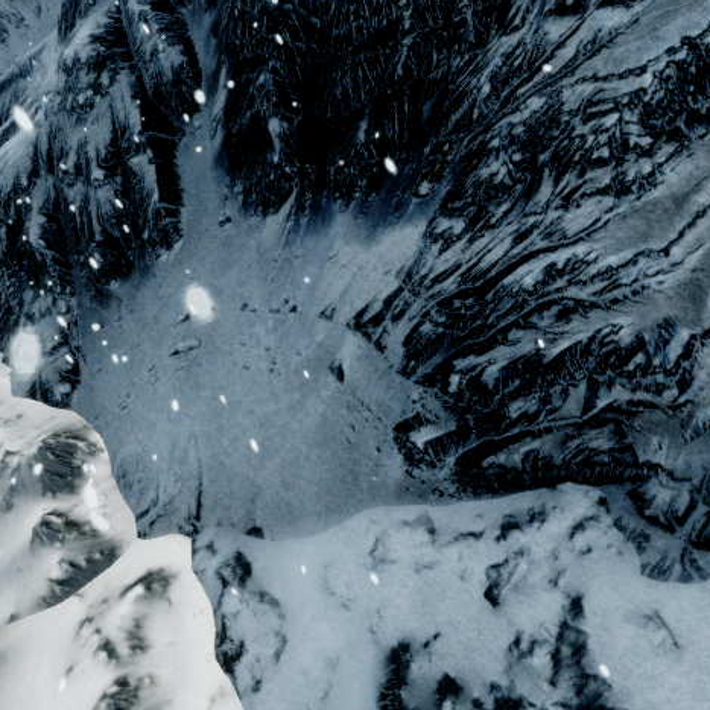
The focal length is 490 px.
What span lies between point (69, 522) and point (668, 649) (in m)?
5.01

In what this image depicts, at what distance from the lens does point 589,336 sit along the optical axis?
319cm

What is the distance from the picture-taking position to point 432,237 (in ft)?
13.9

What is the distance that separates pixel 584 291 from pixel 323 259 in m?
2.58

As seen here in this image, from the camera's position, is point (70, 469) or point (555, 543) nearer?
point (555, 543)

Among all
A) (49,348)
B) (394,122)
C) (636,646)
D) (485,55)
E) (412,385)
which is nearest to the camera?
(636,646)

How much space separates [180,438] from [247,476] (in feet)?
3.25

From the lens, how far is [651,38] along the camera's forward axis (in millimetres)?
3336

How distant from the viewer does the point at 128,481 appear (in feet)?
16.6

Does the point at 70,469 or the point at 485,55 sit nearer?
the point at 485,55

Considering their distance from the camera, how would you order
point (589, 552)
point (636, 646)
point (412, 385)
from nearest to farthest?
point (636, 646)
point (589, 552)
point (412, 385)

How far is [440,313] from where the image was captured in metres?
3.95

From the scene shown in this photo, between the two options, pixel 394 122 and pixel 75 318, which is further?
pixel 75 318

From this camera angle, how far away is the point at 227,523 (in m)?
4.43

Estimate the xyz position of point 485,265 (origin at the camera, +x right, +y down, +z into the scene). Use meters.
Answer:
(0.99, -0.67, 3.84)

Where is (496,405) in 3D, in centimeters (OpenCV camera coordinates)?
(103, 38, 358)

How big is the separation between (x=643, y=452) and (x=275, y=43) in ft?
17.6

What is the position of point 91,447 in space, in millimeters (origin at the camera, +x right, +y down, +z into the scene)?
(-2972, 1052, 5315)

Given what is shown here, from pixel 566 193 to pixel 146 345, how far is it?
4.69m

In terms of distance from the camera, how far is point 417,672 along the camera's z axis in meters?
3.06

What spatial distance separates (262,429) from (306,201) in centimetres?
250

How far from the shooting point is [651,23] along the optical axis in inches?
133

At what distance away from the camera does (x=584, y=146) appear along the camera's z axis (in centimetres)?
348
